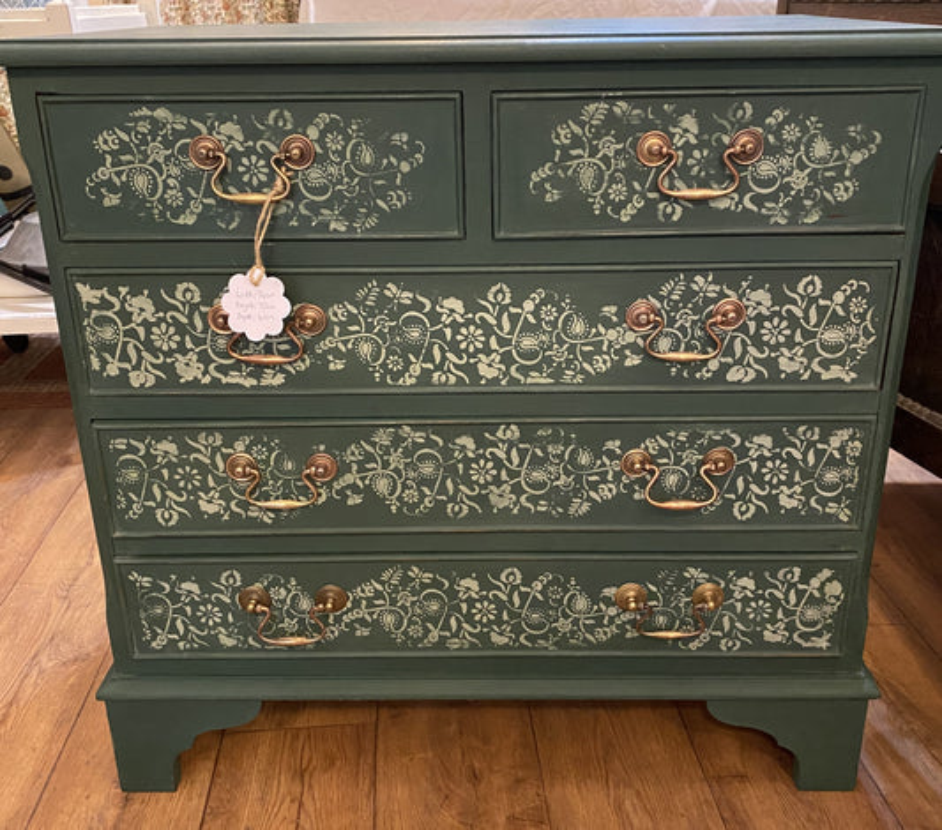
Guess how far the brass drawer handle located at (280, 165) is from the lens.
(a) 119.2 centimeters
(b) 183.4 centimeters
a

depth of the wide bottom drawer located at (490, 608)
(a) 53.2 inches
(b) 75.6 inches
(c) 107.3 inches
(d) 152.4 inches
a

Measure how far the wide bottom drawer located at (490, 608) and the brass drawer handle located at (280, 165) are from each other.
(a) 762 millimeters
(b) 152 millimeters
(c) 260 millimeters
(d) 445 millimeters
d

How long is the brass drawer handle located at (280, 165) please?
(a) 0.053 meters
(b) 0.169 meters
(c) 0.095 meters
c

